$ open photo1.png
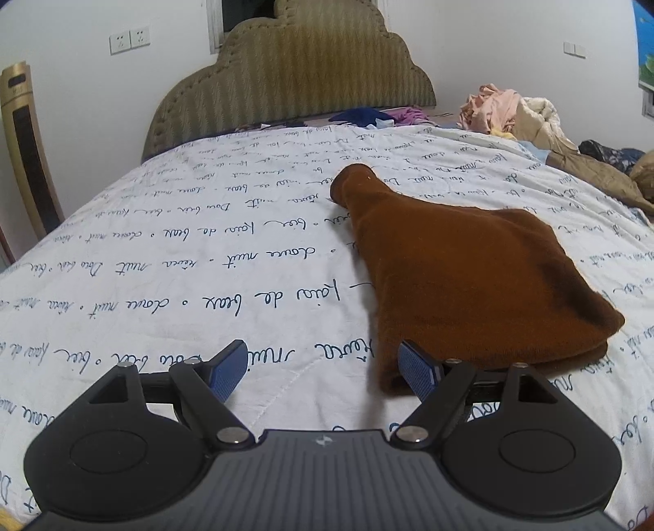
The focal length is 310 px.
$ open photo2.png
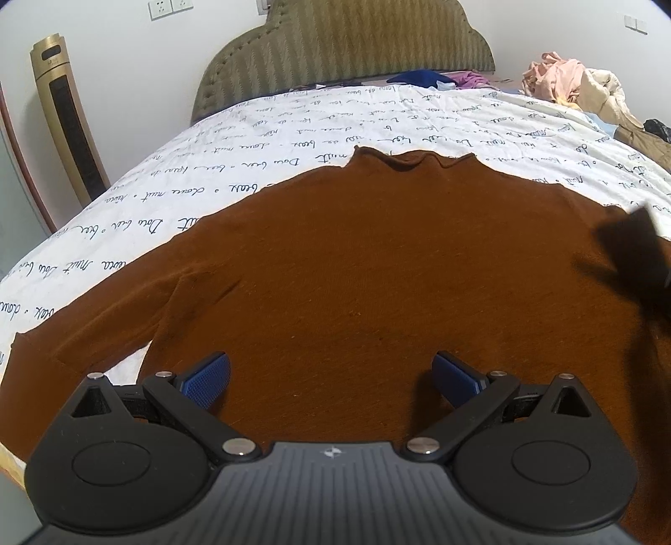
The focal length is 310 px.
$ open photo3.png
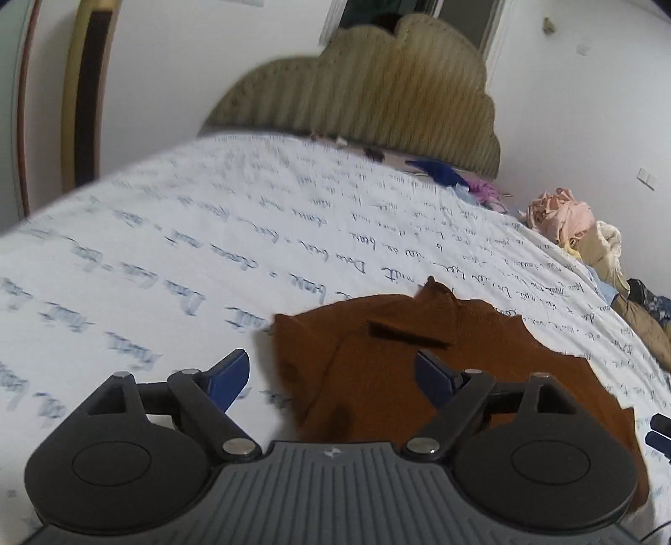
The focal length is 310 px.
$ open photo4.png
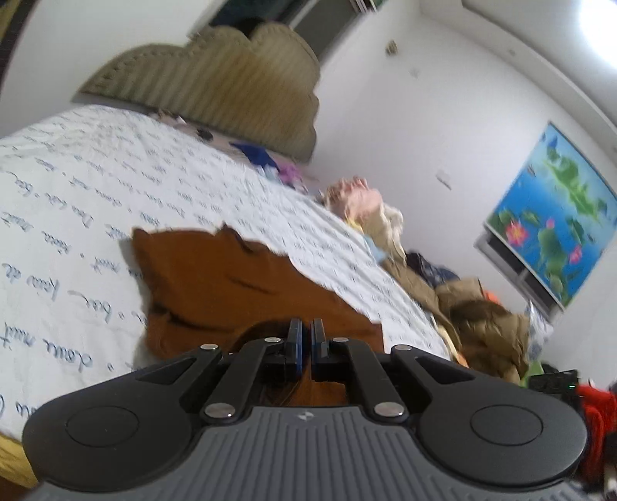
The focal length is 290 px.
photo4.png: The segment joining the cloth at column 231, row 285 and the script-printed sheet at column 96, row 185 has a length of 26.7 centimeters.
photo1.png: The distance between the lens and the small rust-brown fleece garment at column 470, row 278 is 21.0 centimeters.
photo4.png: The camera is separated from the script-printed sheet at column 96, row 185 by 34.8 centimeters.
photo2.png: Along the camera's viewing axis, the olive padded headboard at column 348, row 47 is 118.4 centimeters out.
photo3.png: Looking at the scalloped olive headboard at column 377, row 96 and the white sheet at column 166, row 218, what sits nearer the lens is the white sheet.
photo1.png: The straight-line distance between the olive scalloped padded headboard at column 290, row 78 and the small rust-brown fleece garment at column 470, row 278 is 146.2 centimeters.
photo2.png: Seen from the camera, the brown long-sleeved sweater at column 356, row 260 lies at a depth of 23.2 centimeters.
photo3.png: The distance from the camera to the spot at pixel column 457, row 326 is 32.1 centimeters.
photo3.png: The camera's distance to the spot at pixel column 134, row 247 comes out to 24.3 centimeters.
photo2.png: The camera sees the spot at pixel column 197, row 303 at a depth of 20.4 centimeters.
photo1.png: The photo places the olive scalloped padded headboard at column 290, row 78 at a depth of 128.3 centimeters.
